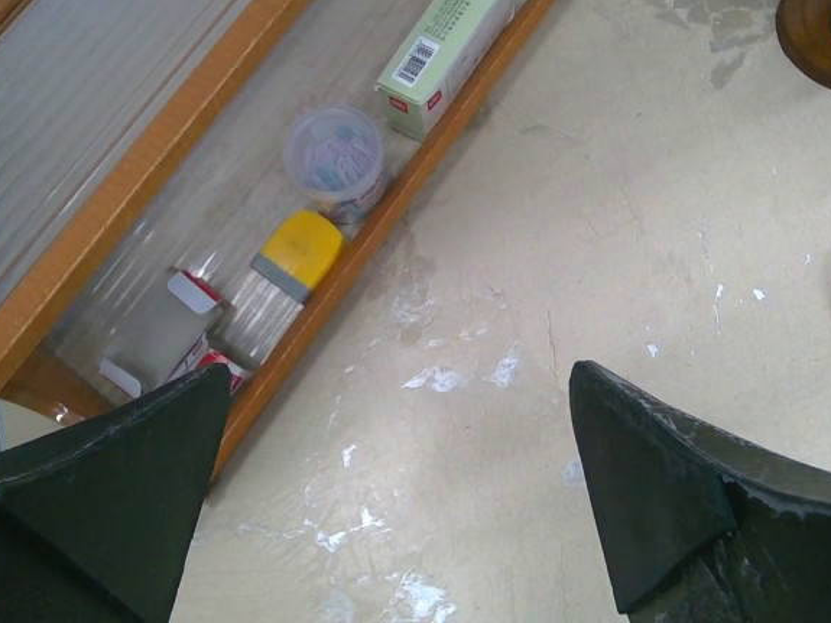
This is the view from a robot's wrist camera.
| sideways move to the pale green box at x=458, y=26 (metres; count right as positive) | 0.03 |
| the pale green box ahead of fingertips along the approach axis (metres) | 0.26 |
